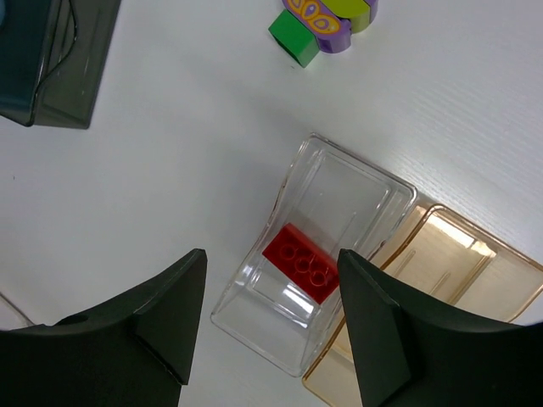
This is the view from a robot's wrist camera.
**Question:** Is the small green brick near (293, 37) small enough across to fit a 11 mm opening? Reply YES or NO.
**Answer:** NO

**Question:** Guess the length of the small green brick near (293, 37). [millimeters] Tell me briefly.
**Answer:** Estimated 41 mm.

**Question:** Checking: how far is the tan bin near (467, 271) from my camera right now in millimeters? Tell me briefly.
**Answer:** It's roughly 262 mm from the lens.

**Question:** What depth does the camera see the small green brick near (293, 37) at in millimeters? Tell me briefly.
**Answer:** Its depth is about 246 mm.

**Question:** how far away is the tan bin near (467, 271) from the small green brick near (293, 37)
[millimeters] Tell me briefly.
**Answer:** Just about 225 mm.

